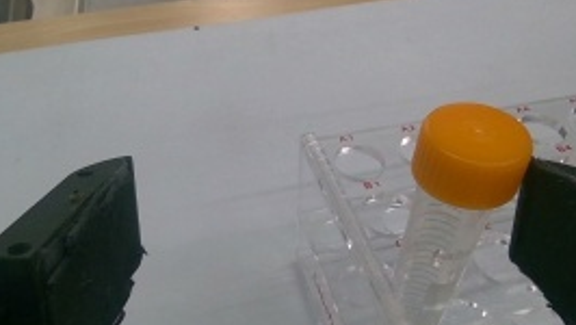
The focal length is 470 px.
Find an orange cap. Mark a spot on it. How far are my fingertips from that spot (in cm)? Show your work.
Where the fingertips would meet: at (318, 183), depth ~ 11.2 cm
Orange cap: at (473, 152), depth ~ 8.6 cm
Ahead = object depth - fingertip depth = 8.6 - 11.2 = -2.6 cm
Right of the fingertips ~ 2.6 cm
Down from the fingertips ~ -0.6 cm
Straight-line distance = sqrt(ahead**2 + right**2 + down**2) = sqrt((-2.6)**2 + 2.6**2 + (-0.6)**2) = 3.7 cm
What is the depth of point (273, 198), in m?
0.243
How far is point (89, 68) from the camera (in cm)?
33.5
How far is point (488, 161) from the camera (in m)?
0.085
